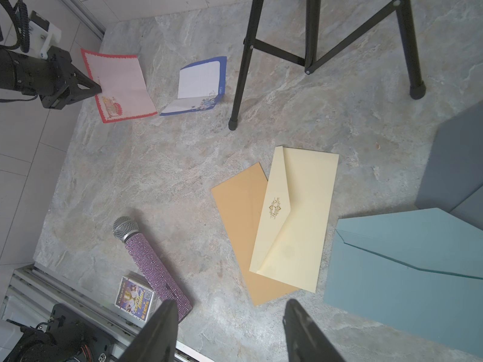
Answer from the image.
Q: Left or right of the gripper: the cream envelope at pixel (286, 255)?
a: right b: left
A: a: right
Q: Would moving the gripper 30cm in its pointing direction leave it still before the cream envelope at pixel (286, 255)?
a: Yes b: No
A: b: No
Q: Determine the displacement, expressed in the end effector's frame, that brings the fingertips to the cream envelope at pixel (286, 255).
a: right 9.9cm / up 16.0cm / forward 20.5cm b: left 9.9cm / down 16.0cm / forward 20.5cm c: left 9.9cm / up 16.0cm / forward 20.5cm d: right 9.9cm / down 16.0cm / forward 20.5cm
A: d: right 9.9cm / down 16.0cm / forward 20.5cm
